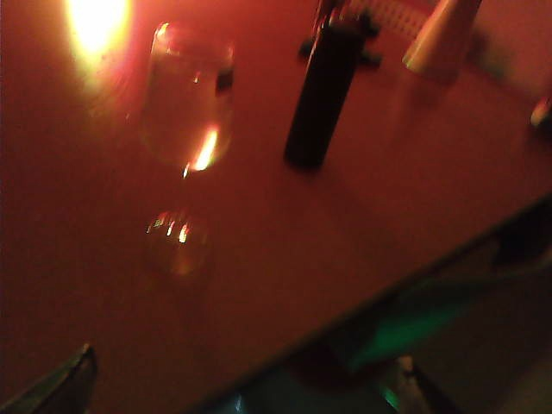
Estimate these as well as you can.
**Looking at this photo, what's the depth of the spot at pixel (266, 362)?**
Roughly 358 mm.

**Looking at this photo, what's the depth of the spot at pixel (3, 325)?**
Roughly 330 mm.

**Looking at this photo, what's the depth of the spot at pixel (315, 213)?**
Roughly 532 mm.

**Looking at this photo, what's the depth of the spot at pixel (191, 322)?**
Roughly 371 mm.

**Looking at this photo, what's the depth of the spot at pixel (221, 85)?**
Roughly 301 mm.

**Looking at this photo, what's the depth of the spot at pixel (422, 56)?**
Roughly 1063 mm.

